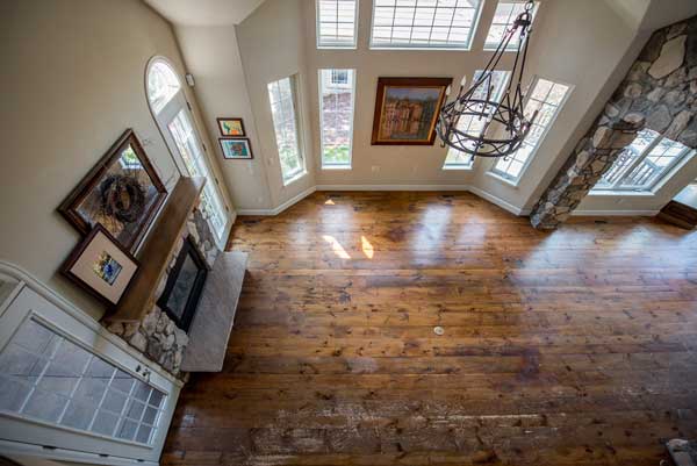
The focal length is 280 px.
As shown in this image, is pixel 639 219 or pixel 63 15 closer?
pixel 63 15

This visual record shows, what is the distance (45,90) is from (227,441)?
3.41m

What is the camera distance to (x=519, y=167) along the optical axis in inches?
206

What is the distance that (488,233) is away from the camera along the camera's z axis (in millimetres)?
5242

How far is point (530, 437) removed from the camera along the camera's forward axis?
3066 millimetres

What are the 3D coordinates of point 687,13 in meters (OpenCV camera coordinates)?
(3.53, -2.29, 2.95)

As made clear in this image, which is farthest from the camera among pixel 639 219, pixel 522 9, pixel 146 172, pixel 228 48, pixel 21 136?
pixel 639 219

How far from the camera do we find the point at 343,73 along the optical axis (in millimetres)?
4535

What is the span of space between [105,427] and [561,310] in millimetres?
5452

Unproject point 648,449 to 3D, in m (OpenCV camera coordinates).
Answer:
(3.19, 2.30, 3.01)

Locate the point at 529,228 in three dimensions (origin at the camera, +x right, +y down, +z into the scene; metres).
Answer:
(3.38, -0.09, 5.30)

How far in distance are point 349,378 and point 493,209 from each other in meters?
4.31

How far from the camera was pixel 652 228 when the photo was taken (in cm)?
536

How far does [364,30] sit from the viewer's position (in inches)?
157

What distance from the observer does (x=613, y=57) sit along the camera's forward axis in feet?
11.5

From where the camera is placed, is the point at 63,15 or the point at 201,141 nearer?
the point at 63,15

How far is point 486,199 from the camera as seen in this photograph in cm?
593

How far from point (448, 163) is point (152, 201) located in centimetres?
514

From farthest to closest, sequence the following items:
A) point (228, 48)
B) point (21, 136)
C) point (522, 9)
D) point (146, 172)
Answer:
point (522, 9)
point (228, 48)
point (146, 172)
point (21, 136)

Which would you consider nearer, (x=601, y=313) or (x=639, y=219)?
(x=601, y=313)

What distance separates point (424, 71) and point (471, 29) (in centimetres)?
78

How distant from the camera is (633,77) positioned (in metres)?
3.53

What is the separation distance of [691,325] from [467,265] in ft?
9.93
